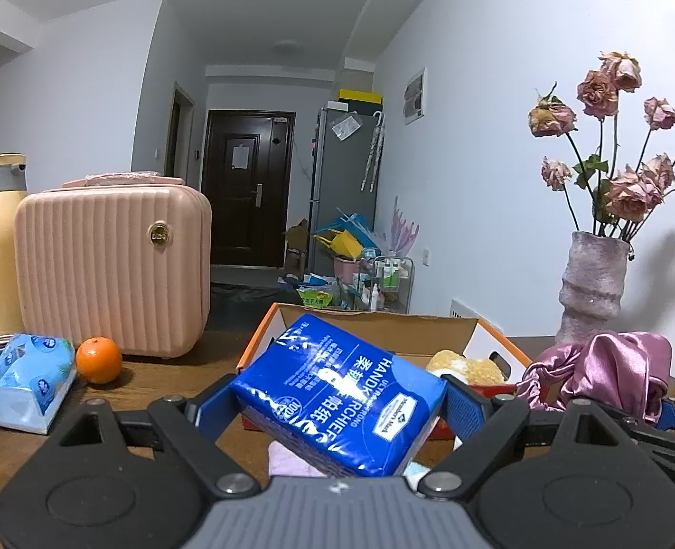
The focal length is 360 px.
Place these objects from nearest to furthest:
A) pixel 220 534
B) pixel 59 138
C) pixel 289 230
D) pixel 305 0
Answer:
pixel 220 534, pixel 59 138, pixel 305 0, pixel 289 230

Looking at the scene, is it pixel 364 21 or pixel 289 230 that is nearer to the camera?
pixel 364 21

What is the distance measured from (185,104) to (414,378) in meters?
4.249

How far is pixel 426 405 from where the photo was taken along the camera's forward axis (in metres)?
0.118

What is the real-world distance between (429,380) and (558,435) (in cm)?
6.1

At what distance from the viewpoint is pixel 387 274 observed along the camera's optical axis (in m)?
1.990

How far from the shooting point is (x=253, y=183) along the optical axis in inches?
177.93

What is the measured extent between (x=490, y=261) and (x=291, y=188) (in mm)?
3697

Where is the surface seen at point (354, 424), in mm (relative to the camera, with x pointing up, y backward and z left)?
(-50, -111, -6)

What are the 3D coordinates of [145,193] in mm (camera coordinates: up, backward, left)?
(102, -384, 235)

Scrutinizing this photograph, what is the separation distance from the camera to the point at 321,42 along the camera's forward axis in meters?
3.241

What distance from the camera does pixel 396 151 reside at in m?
2.534

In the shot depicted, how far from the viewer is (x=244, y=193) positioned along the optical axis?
14.857 ft

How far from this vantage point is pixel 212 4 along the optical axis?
91.11 inches

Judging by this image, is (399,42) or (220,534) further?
(399,42)

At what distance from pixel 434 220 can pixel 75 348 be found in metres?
1.749

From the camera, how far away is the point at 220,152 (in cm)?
434.6

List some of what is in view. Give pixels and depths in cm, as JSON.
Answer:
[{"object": "orange", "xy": [99, 360], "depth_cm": 34.4}, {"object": "ribbed pink hard-shell case", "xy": [109, 265], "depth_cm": 39.1}, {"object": "open orange-and-white cardboard box", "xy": [389, 328], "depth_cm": 53.7}, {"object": "tan plush toy", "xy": [466, 367], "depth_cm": 38.9}, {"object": "brown wooden table", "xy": [161, 383], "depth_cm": 38.6}]
